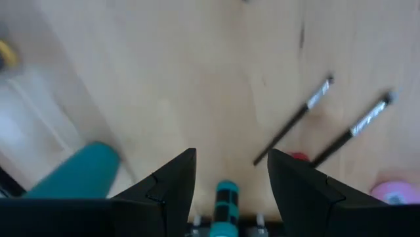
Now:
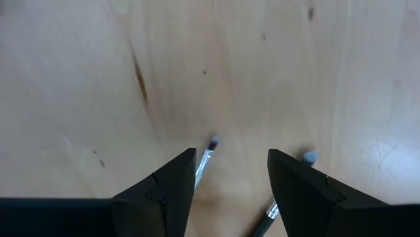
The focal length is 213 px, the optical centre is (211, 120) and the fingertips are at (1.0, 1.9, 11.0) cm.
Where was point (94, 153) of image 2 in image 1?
[261, 77]
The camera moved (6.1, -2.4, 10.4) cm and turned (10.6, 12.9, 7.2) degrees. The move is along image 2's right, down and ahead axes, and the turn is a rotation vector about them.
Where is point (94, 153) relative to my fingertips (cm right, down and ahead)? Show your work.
In image 1: (261, 77)
Lens distortion: small
Corrected for the turn = (261, 77) rotated by (-10.6, -12.9, -7.2) degrees = (209, 115)
Disparity in x = 209 - 94 = 115 px
Pixels from centre = 209 - 211 = -2 px
Depth = (focal length × move right - pixels from centre × move ahead) / disparity = (213 × 6.1 - (-2) × 10.4) / 115 = (1299.3 - (-20.8)) / 115 = 1320.1 / 115 = 11.5 cm
Right of the camera = (x - centre x) × depth / focal length = (94 - 211) × 11.5 / 213 = -6.3 cm
Down from the camera = (y - centre y) × depth / focal length = (153 - 120) × 11.5 / 213 = 1.8 cm
Offset = (right, down, depth) - fingertips = (-6.3, 1.8, 11.5) - (1.0, 1.9, 11.0) = (-7.3, -0.1, 0.5) cm
Between the fingers? no
